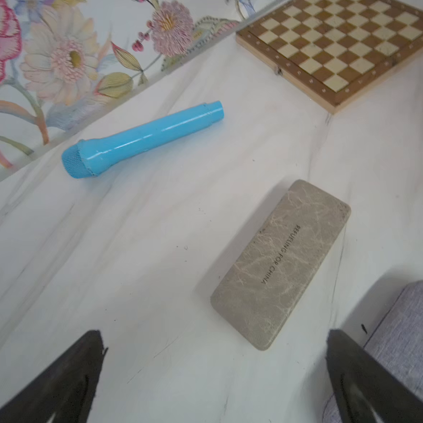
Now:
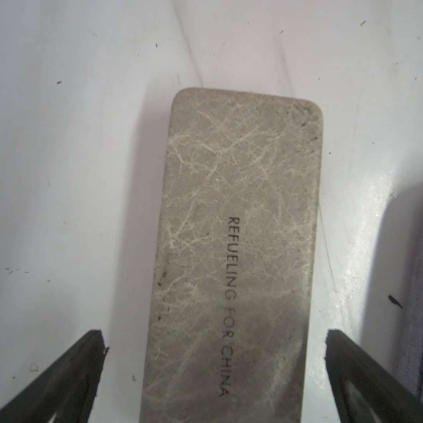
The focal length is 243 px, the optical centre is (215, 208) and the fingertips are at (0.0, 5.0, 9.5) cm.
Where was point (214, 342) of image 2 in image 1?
[269, 262]
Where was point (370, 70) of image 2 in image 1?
[394, 218]
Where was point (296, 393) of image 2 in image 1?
[291, 302]
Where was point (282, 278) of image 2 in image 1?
[306, 256]
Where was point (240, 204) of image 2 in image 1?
[303, 223]
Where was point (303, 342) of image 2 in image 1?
[304, 285]
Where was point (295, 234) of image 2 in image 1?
[319, 244]
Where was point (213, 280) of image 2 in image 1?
[279, 241]
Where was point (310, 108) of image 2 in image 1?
[346, 206]
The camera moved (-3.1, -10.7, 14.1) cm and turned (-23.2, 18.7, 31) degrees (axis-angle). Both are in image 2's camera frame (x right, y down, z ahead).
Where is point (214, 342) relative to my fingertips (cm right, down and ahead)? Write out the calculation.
In image 1: (269, 262)
Lens distortion: small
Corrected for the turn = (269, 262) rotated by (23.2, -18.7, -31) degrees = (185, 152)
Parallax in y = 152 - 342 = -190 px
Pixels from centre = 152 - 208 = -56 px
Depth = (focal length * move down - pixels from centre * move ahead) / parallax = (243 * (-10.7) - (-56) * 14.1) / (-190) = (-2600.1 - (-789.6)) / (-190) = -1810.5 / (-190) = 9.5 cm
Right of the camera ≈ 0.0 cm
Down from the camera ≈ 4.9 cm
From the fingertips = (right, down, depth) - fingertips = (0.0, 4.9, 9.5) - (0.0, 5.0, 9.5) = (0.0, -0.1, 0.0) cm
Between the fingers? yes
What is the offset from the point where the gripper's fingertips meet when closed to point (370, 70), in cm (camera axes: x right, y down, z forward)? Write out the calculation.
In image 1: (394, 218)
Lens distortion: small
Corrected for the turn = (394, 218) rotated by (23.2, -18.7, -31) degrees = (265, 52)
Parallax in x = 265 - 370 = -105 px
Pixels from centre = 265 - 215 = 50 px
Depth = (focal length * move right - pixels from centre * move ahead) / parallax = (243 * (-3.1) - 50 * 14.1) / (-105) = (-753.3 - 705) / (-105) = -1458.3 / (-105) = 13.9 cm
Right of the camera ≈ 8.9 cm
Down from the camera ≈ -7.4 cm
From the fingertips = (right, down, depth) - fingertips = (8.9, -7.4, 13.9) - (0.0, 5.0, 9.5) = (8.9, -12.4, 4.4) cm
Between the fingers? no
